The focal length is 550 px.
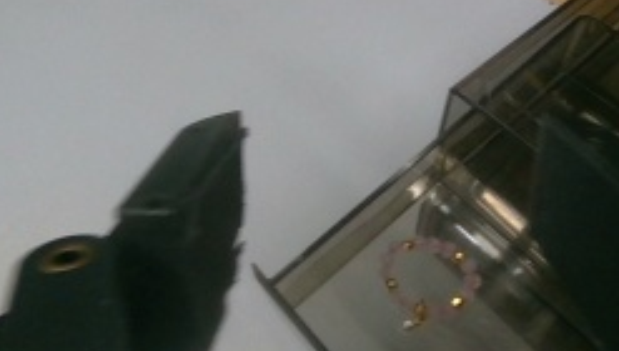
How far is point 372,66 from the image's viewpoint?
0.29 m

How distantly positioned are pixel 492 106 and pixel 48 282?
0.403 feet

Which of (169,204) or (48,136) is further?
(48,136)

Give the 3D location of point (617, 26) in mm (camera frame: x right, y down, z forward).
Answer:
(122, -59, 205)

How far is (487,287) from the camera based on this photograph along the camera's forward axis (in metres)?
0.21

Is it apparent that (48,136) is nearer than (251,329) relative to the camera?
No

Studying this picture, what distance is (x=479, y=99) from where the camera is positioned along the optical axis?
0.499 feet

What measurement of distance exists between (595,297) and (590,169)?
1.9 centimetres

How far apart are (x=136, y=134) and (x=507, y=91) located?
0.636ft

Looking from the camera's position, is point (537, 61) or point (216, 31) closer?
point (537, 61)

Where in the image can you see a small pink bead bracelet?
(427, 282)

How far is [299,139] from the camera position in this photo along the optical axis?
27.4 centimetres

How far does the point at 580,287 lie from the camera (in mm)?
83

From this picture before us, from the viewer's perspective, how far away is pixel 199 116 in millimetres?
285

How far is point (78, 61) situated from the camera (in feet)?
1.02

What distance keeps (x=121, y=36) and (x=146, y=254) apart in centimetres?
28.1

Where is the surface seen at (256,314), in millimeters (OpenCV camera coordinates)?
(-21, 57, 231)

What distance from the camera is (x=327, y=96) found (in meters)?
0.29
